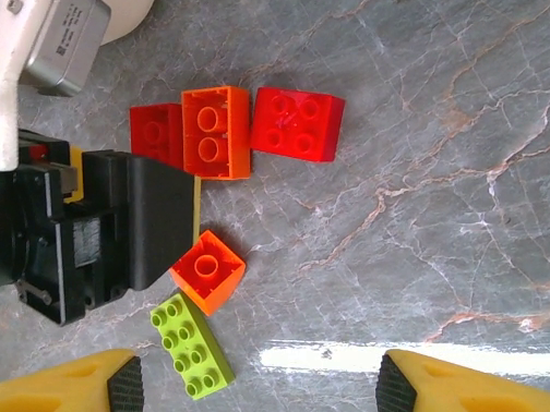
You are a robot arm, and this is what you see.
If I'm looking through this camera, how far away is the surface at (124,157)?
roughly 16.7 centimeters
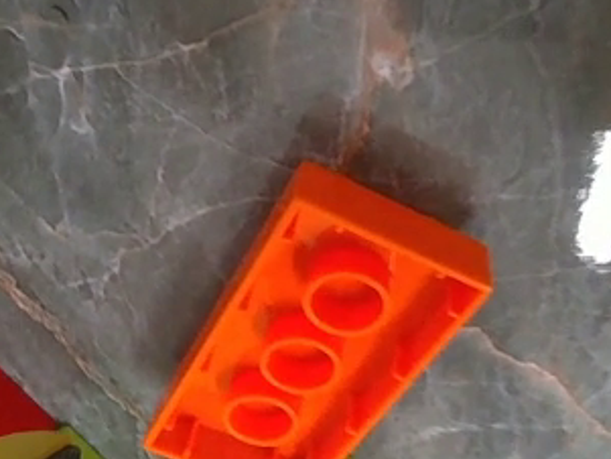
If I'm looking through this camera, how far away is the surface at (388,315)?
roughly 12.4 centimeters
